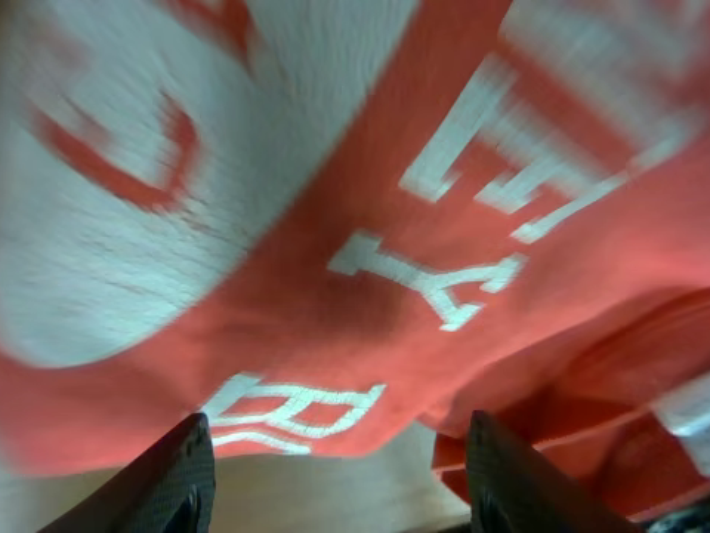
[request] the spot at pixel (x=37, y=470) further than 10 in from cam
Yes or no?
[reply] No.
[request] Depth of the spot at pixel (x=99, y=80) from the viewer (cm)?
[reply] 10.1 cm.
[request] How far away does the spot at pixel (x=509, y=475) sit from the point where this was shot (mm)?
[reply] 72 mm.
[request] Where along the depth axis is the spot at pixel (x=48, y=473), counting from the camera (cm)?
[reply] 17.2 cm.
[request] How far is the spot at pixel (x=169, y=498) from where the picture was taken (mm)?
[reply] 71 mm.
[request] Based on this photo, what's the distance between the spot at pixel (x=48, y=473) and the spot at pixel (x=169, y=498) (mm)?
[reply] 137 mm.
